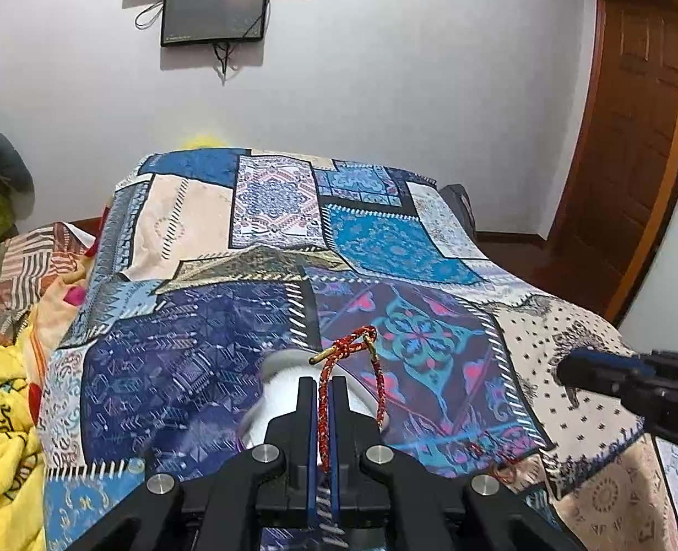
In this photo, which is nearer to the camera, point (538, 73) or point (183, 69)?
point (183, 69)

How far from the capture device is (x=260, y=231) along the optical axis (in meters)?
0.583

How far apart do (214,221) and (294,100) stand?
0.947 metres

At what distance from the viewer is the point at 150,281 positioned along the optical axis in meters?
0.361

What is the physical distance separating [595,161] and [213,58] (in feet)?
6.795

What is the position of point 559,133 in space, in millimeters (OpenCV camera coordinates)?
(1386, -918, 1667)

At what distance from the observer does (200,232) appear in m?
0.540

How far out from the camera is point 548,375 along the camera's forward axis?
305mm

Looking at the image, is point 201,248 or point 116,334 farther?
point 201,248

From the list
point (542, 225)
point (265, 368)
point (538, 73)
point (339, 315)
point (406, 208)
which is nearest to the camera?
point (265, 368)

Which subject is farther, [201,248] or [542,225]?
[542,225]

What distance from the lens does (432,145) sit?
1544mm

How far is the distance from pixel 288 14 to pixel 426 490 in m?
1.490

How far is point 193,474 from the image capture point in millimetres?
177

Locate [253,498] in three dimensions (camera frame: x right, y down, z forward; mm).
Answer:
(-19, 49, 61)

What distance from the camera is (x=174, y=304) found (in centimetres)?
28.7

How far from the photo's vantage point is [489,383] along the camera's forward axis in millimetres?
286

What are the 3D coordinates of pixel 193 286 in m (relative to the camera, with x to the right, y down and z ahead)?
(-0.146, 0.010, 0.318)

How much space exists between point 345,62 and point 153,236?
116.6cm

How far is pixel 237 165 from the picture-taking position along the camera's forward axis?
0.695m

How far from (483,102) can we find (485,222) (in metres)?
0.735

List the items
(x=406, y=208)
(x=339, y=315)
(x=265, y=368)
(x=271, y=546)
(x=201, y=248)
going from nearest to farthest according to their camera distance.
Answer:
1. (x=271, y=546)
2. (x=265, y=368)
3. (x=339, y=315)
4. (x=201, y=248)
5. (x=406, y=208)

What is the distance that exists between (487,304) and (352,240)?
295mm
